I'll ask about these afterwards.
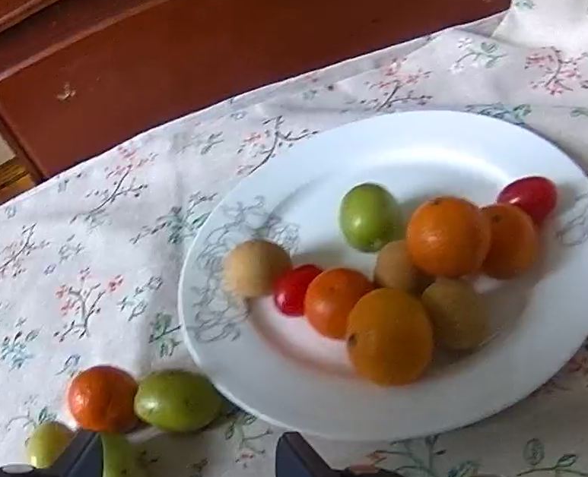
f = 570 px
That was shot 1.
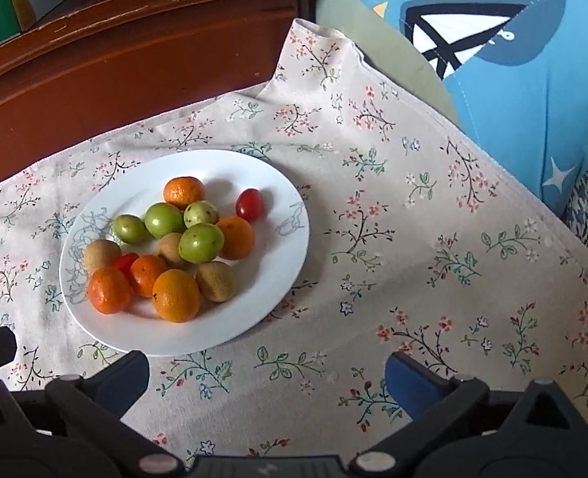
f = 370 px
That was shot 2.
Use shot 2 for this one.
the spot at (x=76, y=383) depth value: 8 cm
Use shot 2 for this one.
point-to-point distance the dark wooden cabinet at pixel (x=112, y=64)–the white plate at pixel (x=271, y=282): 28 cm
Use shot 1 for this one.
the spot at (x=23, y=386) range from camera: 28 cm
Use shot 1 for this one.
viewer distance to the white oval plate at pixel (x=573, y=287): 21 cm
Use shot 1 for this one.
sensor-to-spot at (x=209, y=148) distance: 38 cm
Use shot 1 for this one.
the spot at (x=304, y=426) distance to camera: 20 cm
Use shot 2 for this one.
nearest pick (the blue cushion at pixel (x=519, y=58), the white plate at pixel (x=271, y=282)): the blue cushion
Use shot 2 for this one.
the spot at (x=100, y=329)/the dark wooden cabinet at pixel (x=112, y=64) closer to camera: the spot at (x=100, y=329)
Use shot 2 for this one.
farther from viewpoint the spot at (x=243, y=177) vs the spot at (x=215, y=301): the spot at (x=243, y=177)
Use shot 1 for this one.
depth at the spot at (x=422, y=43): 39 cm
